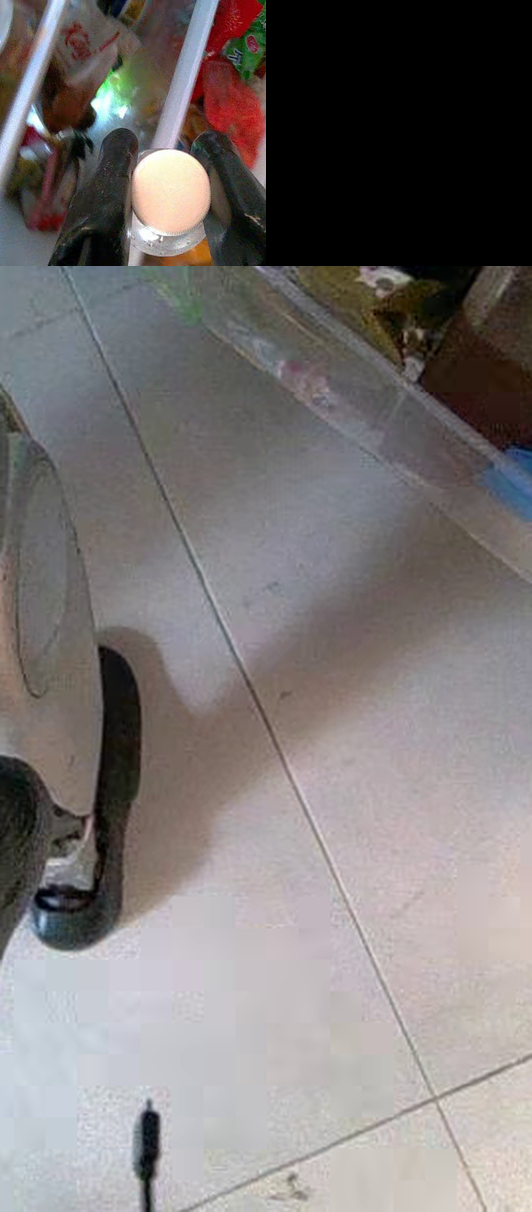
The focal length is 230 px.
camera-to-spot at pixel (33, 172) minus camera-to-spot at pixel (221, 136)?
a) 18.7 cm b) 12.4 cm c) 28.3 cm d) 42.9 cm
d
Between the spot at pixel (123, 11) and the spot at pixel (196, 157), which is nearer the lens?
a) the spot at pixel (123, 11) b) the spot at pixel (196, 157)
b
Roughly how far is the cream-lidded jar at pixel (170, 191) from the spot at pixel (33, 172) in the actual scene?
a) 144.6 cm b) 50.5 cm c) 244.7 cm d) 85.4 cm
b
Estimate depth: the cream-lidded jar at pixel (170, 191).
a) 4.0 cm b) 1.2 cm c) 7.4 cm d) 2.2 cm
c
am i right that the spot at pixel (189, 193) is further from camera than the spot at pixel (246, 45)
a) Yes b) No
b
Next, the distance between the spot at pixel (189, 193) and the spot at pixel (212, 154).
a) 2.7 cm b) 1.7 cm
b
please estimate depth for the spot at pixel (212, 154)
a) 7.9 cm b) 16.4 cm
a
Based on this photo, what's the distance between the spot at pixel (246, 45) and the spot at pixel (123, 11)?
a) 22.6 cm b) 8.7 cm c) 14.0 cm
a
